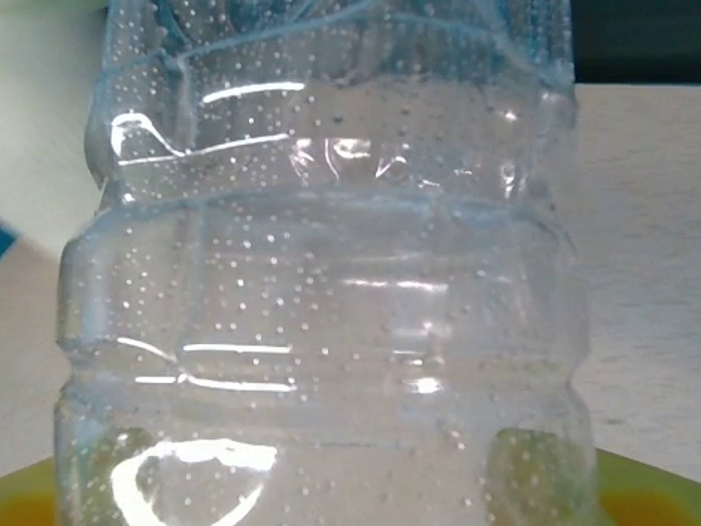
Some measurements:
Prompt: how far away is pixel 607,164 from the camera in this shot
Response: 448 millimetres

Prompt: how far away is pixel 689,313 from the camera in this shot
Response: 362 millimetres

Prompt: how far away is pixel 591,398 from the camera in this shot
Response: 353 millimetres

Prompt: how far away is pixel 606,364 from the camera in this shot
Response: 363 millimetres

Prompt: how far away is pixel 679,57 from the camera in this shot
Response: 466 millimetres

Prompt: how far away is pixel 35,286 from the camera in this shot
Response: 646 millimetres

